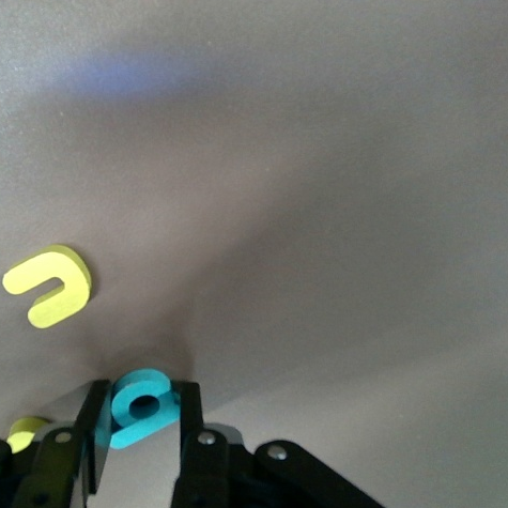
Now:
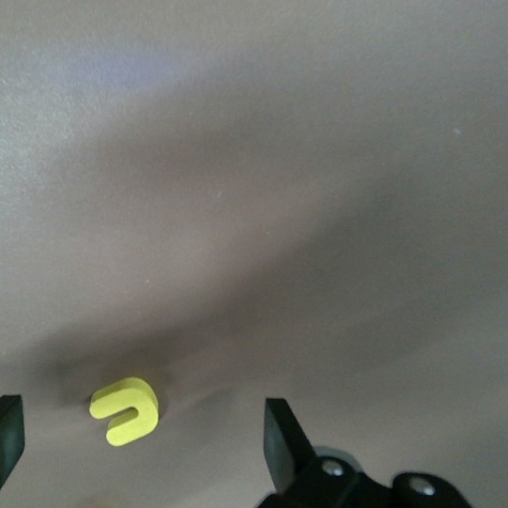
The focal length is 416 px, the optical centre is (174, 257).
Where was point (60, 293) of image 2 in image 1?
out of view
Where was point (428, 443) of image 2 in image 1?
[406, 311]
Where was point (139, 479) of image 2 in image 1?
[78, 372]
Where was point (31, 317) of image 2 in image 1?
out of view
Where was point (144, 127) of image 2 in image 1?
out of view
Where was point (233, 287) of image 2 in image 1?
[172, 119]
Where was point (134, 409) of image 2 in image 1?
[59, 280]
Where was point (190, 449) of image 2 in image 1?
[135, 332]
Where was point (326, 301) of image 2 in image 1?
[287, 136]
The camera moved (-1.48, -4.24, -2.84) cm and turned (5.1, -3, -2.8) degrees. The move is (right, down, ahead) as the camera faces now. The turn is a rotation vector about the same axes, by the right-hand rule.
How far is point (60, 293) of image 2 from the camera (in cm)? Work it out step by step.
Same point in image 1: out of view, so can't triangulate
Estimated depth ≈ 15.8 cm
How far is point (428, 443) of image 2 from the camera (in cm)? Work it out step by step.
Same point in image 1: (406, 311)
Lens distortion: small
Without the rotation = (406, 311) rotated by (-5.1, 3, 2.8) degrees = (436, 364)
Parallax in y = 364 - 443 = -79 px
Pixels from centre = 364 - 257 = 107 px
Depth = (focal length * move down - pixels from centre * move ahead) / parallax = (416 * (-4.24) - 107 * (-2.84)) / (-79) = (-1763.84 - (-303.88)) / (-79) = -1459.96 / (-79) = 18.5 cm
